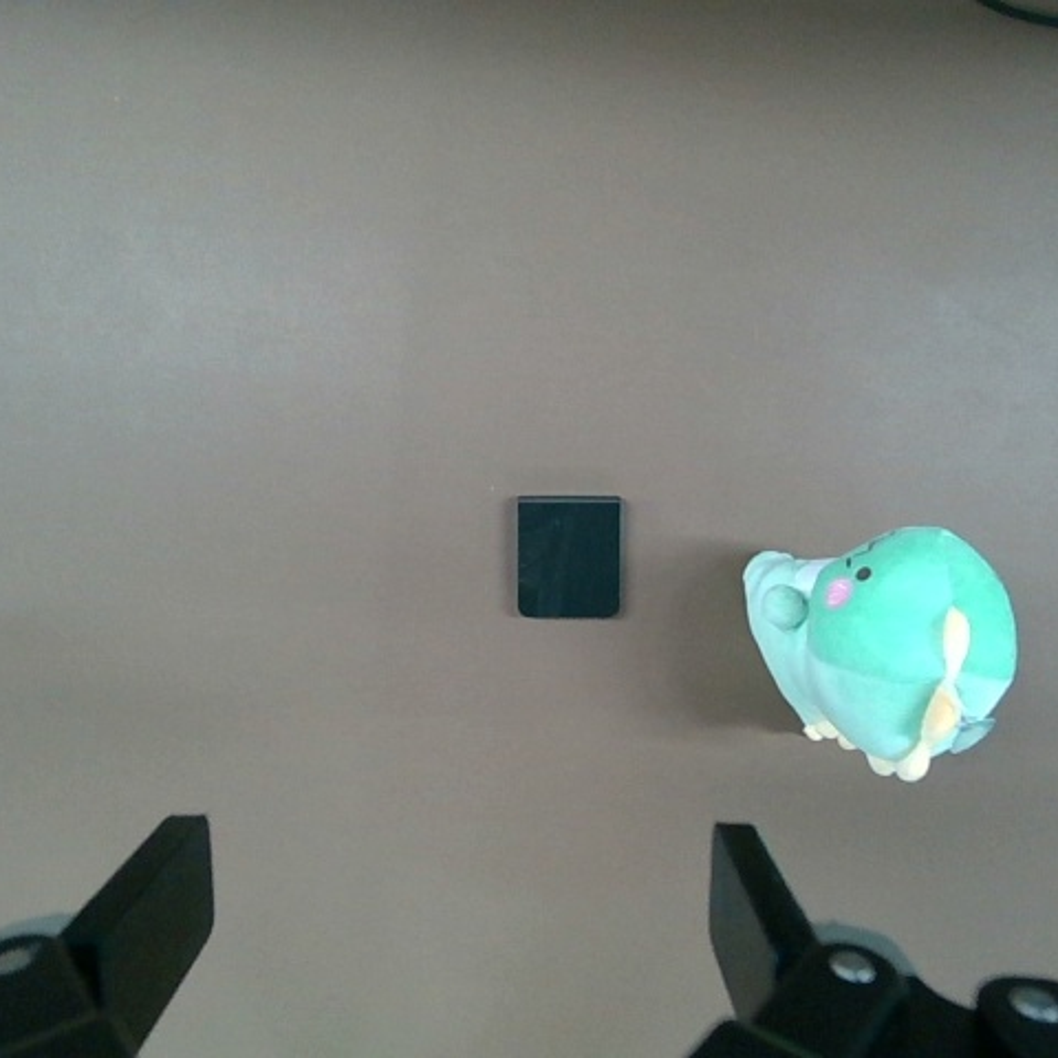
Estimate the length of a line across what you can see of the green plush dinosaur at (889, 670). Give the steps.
True size ~ 12.6 cm
Edges: (868, 543), (908, 778)
Size in pixels = sqrt((908 - 868)**2 + (778 - 543)**2) = 238 px
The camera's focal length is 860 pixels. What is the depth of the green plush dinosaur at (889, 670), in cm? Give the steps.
Depth = focal length * true size / size in pixels = 860 * 12.6 / 238 = 45.5 cm
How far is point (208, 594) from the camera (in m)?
0.61
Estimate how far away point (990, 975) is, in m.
0.63
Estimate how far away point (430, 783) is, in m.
0.62
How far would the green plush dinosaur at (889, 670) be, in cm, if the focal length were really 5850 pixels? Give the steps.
Depth = focal length * true size / size in pixels = 5850 * 12.6 / 238 = 309.7 cm
